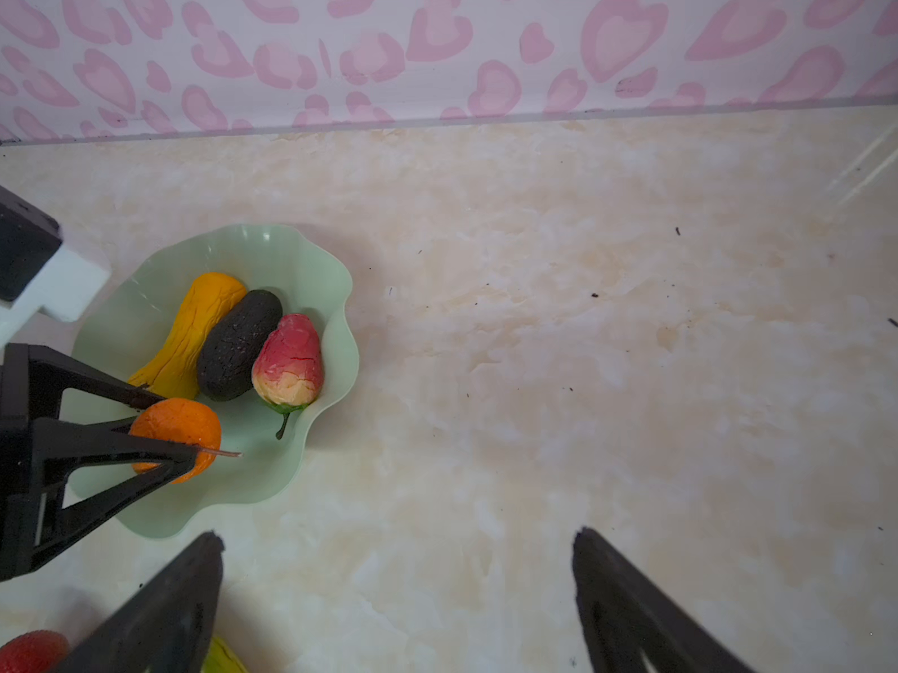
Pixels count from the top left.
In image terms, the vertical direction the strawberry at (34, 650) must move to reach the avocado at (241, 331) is up.
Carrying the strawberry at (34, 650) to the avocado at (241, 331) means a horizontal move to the right in the frame.
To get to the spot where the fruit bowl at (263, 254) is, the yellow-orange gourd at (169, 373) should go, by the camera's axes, 6.0 centimetres to the right, 9.3 centimetres up and 3.7 centimetres forward.
